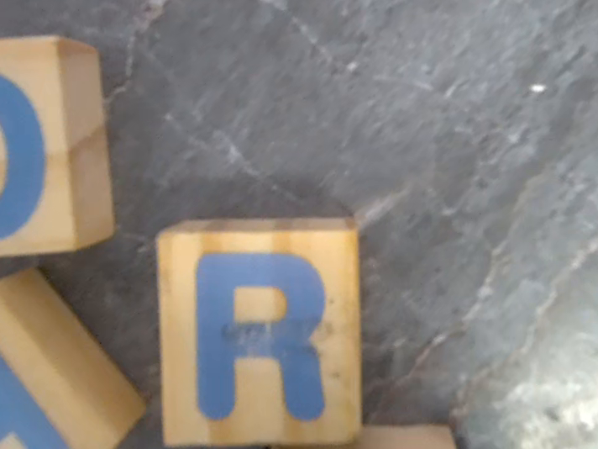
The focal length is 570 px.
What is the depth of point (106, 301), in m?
0.096
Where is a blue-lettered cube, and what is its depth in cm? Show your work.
Location: (254, 281)
Endpoints: (161, 334), (361, 330)
Apparent size = √((361 - 161)² + (334 - 330)²) = 200 px
Real size ≈ 2.9 cm
Depth = focal length × real size / apparent size = 570 × 2.9 / 200 = 8.3 cm
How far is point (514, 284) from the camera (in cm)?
9.5
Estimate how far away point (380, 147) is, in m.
0.094
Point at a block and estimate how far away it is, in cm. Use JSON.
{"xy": [2, 410], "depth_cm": 8.3}
